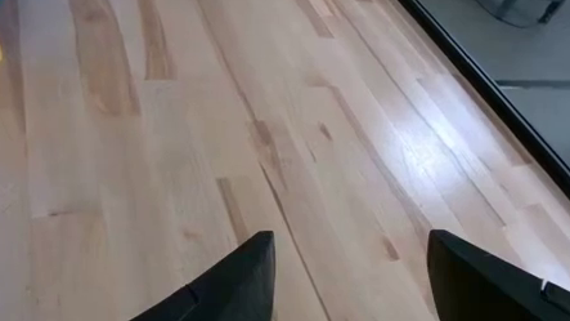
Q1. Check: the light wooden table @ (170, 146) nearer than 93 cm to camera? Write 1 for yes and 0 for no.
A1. 1

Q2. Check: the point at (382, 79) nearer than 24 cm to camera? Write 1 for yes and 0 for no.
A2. 0

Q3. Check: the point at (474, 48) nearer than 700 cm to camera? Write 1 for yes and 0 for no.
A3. 1

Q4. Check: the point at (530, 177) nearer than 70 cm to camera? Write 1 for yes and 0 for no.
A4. 1

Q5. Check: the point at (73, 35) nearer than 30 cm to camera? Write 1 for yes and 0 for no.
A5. 0

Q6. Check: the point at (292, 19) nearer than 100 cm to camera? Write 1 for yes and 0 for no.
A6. 1

